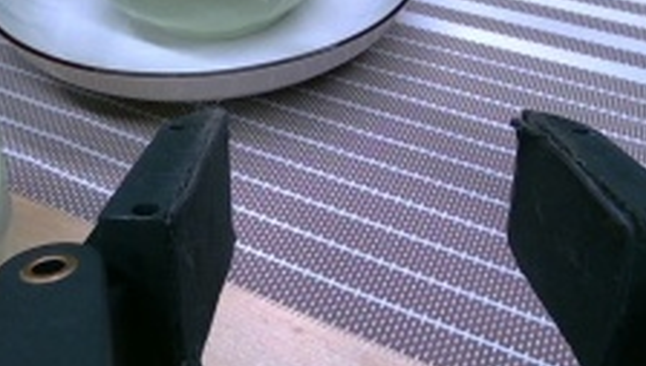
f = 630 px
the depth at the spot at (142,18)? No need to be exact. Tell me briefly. Estimated at 237 mm.
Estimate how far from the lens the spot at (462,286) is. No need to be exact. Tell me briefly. It's roughly 181 mm from the lens.
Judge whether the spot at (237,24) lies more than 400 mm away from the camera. No.
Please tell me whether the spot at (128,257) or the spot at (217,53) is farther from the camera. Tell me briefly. That would be the spot at (217,53).
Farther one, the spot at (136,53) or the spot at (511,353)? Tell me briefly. The spot at (136,53).
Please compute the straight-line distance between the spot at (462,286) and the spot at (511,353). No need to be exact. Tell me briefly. approx 23 mm
